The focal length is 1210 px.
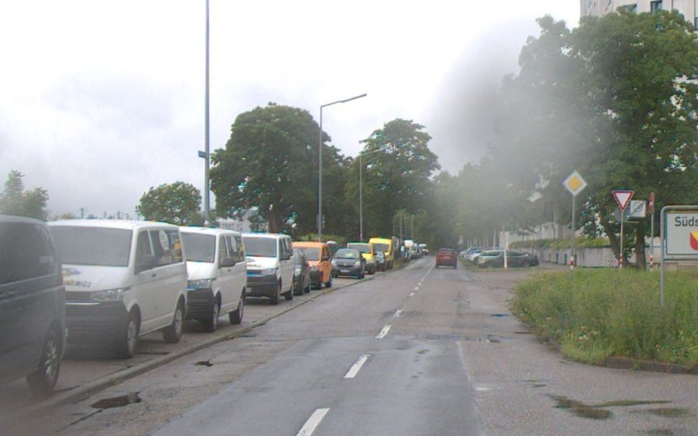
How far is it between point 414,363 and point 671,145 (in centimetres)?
4146

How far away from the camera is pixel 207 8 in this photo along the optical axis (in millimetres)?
33518

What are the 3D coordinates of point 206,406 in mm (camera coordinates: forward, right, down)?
(12204, -1401, 1782)

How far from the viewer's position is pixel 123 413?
41.3ft

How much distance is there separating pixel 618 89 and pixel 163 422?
45.9 m

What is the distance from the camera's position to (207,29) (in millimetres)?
33550

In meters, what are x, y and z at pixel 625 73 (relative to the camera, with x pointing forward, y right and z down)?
(55.59, 12.84, -6.43)

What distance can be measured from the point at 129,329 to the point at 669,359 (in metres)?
7.78

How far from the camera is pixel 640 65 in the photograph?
5424 centimetres

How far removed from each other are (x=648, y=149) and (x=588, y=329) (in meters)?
38.8

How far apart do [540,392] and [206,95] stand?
21.8 m

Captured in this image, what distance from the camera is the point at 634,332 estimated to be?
52.5ft

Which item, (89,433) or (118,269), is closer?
(89,433)

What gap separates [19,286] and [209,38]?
21.0 metres

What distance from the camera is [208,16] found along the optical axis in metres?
33.5

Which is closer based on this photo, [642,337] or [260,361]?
[642,337]

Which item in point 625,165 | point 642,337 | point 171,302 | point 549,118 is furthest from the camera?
point 549,118

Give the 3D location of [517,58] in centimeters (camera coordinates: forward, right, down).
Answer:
(5541, 775, -701)

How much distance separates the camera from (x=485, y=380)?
46.6 feet

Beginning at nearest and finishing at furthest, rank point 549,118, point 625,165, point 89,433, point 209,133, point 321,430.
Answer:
1. point 321,430
2. point 89,433
3. point 209,133
4. point 625,165
5. point 549,118

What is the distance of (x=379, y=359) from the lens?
1660 centimetres

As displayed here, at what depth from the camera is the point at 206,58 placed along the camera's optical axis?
33.4 metres

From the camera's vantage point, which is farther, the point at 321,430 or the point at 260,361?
the point at 260,361
